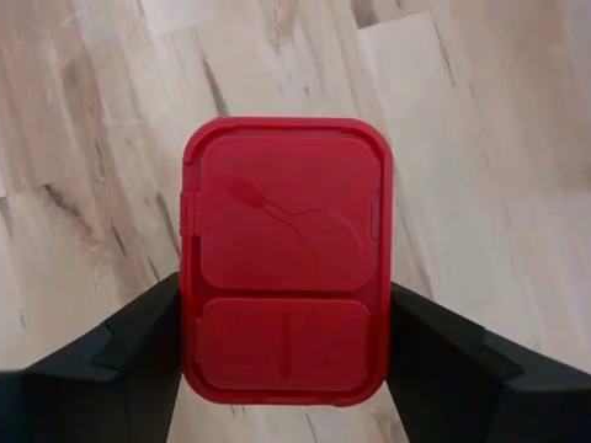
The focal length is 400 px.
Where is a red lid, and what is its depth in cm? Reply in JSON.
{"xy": [285, 277], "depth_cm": 8.6}
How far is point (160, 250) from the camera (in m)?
0.178
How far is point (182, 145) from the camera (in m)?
0.178
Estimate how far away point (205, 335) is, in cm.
8.7
